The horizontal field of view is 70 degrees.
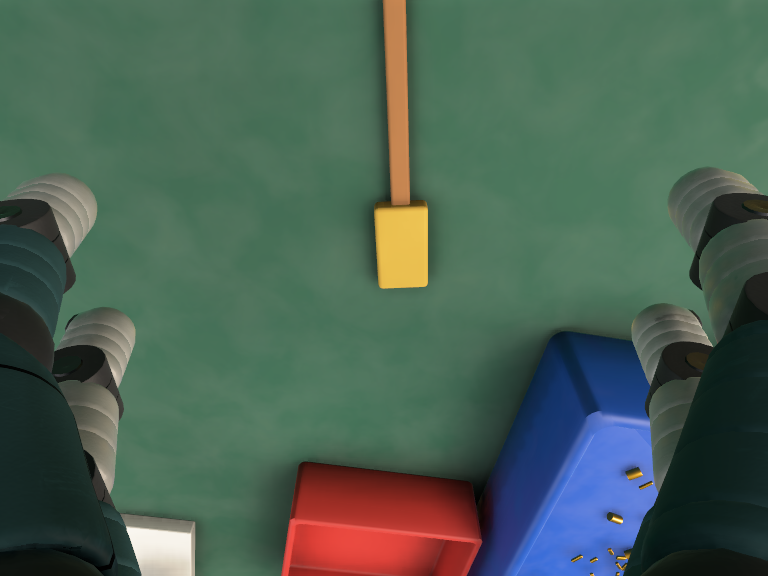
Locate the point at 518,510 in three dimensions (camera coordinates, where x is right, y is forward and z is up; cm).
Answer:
(10.2, 41.3, -16.9)

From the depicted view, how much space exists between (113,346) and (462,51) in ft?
0.824

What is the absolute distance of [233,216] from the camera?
1.172 feet

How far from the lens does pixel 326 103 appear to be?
1.047ft

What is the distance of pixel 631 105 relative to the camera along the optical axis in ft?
1.051

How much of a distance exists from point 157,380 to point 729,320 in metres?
0.427

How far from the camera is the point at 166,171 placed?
341 mm

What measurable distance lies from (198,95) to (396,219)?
0.451 ft

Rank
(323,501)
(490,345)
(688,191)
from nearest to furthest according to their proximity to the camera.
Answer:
1. (688,191)
2. (490,345)
3. (323,501)

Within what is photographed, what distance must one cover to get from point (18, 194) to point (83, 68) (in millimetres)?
243

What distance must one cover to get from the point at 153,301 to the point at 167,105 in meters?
0.143

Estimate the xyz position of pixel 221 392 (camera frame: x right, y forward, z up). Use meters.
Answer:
(-0.131, 0.440, -0.084)

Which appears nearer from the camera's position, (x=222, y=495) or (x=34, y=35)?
(x=34, y=35)

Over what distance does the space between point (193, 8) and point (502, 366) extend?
31.8cm

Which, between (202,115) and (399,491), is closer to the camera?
(202,115)

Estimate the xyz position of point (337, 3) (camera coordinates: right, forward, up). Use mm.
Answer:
(-25, 292, 152)

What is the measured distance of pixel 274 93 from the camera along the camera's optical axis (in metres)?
0.316

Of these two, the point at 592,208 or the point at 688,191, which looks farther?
the point at 592,208

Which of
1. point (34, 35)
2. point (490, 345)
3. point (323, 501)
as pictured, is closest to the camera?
point (34, 35)

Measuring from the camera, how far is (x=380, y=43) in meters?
0.302

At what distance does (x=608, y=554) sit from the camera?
1.771 feet

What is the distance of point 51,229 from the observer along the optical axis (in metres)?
0.104

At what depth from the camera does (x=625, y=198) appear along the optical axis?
352 millimetres
